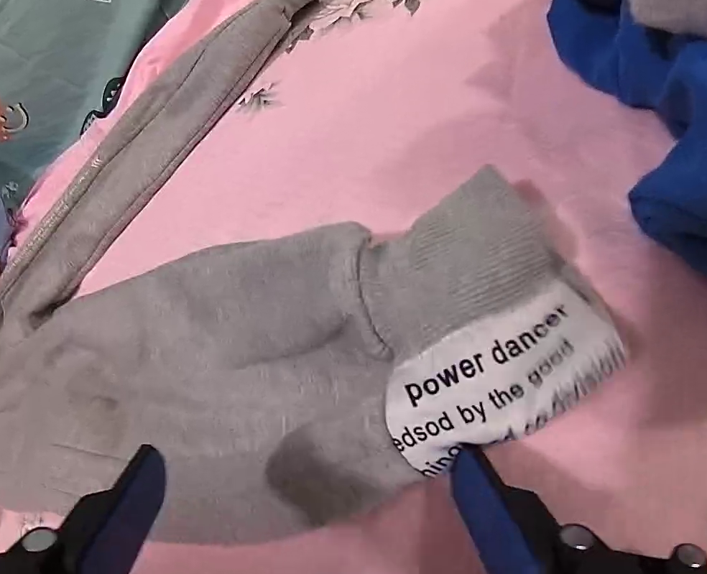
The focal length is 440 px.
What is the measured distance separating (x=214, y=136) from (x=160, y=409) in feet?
0.839

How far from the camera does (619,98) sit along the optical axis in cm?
16.2

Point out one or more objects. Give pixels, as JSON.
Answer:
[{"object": "ribbed cuff", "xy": [474, 267]}]

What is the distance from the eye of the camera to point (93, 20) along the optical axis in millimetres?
507

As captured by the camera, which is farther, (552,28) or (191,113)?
(191,113)

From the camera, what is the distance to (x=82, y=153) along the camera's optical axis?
1.947 feet

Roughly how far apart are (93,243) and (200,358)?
10.89 inches

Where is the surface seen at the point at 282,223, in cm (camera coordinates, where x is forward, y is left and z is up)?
(24.3, 3.9, 3.6)

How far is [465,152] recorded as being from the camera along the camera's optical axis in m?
0.196

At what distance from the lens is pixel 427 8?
28.5 cm

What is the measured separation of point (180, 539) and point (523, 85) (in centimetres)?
26.9

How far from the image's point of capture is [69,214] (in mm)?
473

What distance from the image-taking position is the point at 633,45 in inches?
4.40

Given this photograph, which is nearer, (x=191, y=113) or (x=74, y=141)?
(x=191, y=113)

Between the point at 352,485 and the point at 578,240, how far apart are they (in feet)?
0.380

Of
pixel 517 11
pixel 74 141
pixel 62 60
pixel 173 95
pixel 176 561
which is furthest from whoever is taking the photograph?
pixel 74 141

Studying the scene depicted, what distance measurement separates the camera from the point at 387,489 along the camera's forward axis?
0.127m

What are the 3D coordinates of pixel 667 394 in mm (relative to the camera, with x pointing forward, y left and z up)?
(102, -93, -28)
